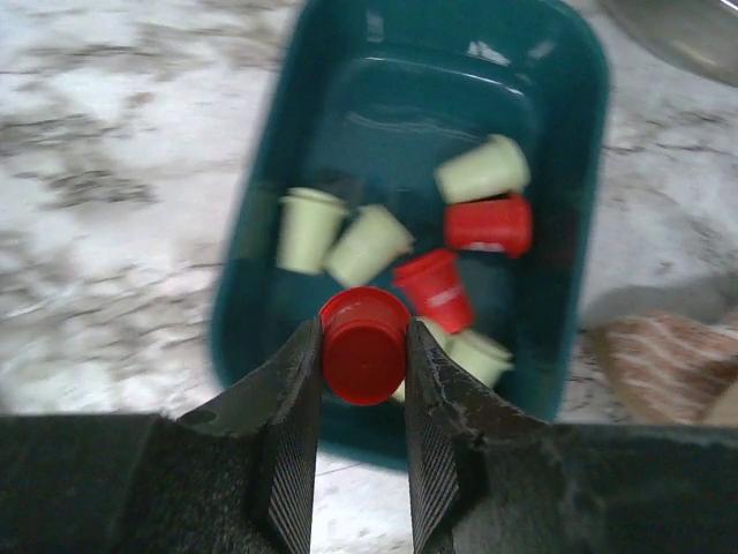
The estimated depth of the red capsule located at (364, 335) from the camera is 122 millimeters.
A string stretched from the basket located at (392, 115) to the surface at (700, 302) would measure 222 millimeters.
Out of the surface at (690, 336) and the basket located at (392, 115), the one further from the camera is the basket located at (392, 115).
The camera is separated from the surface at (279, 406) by 79 millimeters.
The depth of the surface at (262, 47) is 295 millimeters.
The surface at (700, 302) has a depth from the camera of 274 millimeters.
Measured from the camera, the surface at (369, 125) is 283 millimeters away.
